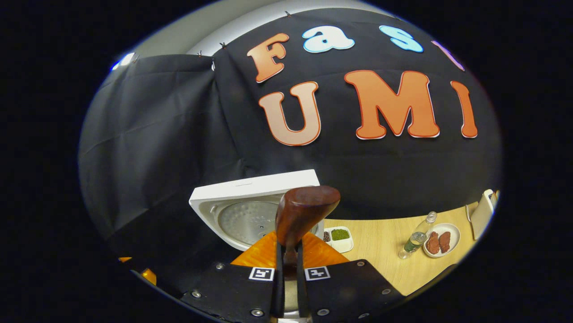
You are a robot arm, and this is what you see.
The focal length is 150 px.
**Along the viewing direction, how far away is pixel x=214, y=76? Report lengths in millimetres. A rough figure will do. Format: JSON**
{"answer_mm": 830}

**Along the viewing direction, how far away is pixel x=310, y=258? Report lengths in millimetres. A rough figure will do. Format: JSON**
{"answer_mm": 80}

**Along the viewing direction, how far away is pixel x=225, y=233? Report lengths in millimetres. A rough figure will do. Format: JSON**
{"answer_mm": 265}

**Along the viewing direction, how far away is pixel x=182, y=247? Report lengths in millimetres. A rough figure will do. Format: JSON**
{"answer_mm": 470}

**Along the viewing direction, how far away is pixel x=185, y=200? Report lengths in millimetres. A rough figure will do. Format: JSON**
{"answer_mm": 579}

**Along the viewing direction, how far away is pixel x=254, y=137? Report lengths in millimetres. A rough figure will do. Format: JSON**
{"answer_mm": 864}

